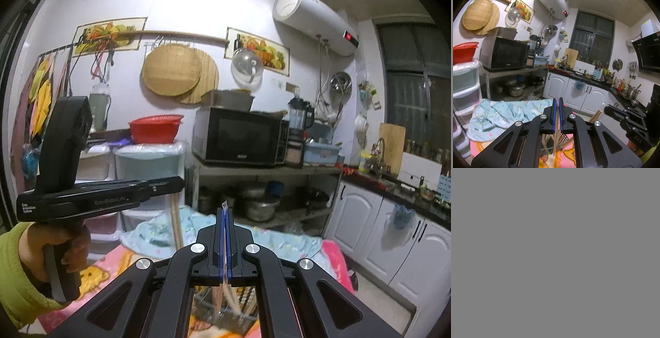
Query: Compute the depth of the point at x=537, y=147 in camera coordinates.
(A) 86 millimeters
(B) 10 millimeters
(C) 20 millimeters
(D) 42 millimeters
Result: D
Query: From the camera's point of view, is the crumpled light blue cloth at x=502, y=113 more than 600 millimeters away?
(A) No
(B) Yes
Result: A
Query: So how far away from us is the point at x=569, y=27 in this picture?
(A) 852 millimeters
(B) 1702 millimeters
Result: B
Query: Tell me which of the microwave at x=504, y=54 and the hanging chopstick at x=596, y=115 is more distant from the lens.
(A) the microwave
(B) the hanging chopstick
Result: A
